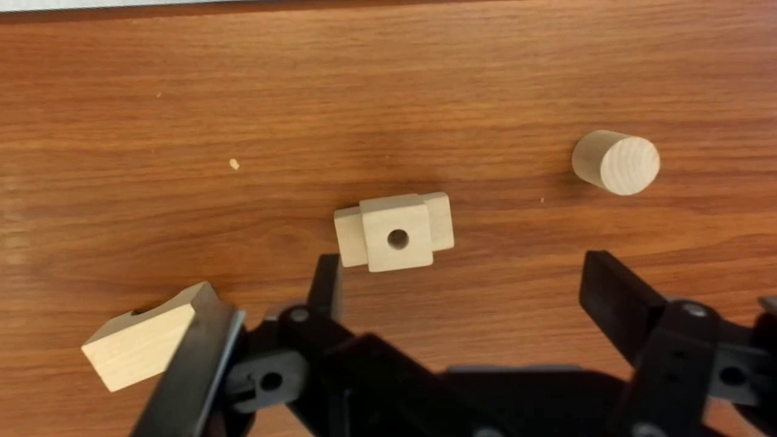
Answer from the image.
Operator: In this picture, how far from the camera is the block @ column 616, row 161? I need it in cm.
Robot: 21 centimeters.
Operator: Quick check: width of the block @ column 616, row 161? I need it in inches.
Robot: 1 inch.
